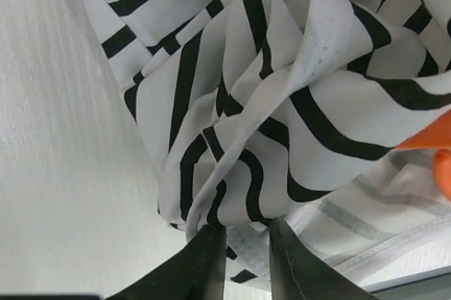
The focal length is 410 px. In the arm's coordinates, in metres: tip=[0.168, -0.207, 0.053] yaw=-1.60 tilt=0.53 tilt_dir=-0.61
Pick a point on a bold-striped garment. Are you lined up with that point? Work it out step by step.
Bold-striped garment: at (278, 53)
Spot straight below the gripper: (245, 226)
Offset right in the image ≈ 0.005 m
Offset up in the image ≈ 0.064 m
Image right, in the arm's axes = (cos(yaw), sin(yaw)) = (cos(-1.60), sin(-1.60)) = (-0.029, -1.000)
Image up, in the arm's axes = (-sin(yaw), cos(yaw)) = (1.000, -0.029)
Move = offset right × image right + offset up × image up = 0.005 × (-0.029, -1.000) + 0.064 × (1.000, -0.029) = (0.064, -0.007) m
Goal = tip + move = (0.168, -0.207) + (0.064, -0.007) = (0.232, -0.214) m
Distance to move = √(0.064² + (-0.007)²) = 0.064 m
Lined up (within 0.02 m)? 0.064 ≥ 0.02, so no
